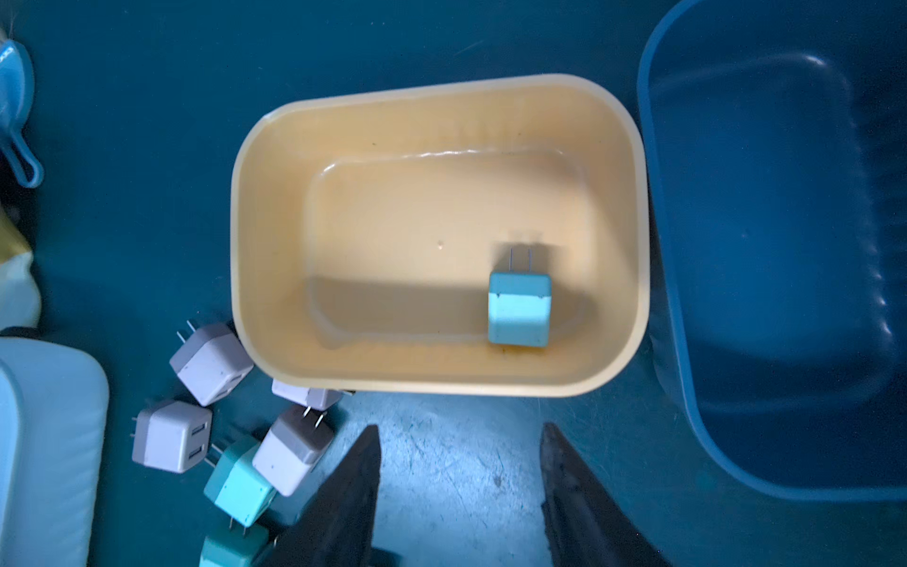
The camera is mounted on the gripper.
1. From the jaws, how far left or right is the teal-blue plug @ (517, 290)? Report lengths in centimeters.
right: 3.7
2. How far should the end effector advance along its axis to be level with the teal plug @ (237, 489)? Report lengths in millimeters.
84
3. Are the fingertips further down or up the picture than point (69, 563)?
up
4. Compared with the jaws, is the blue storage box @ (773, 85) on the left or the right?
right
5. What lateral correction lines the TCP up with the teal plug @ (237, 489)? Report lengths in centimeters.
left: 16.9
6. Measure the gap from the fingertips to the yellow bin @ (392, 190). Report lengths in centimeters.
19.6
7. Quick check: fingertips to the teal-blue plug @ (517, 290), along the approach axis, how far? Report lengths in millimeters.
121
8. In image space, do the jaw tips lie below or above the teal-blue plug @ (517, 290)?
below
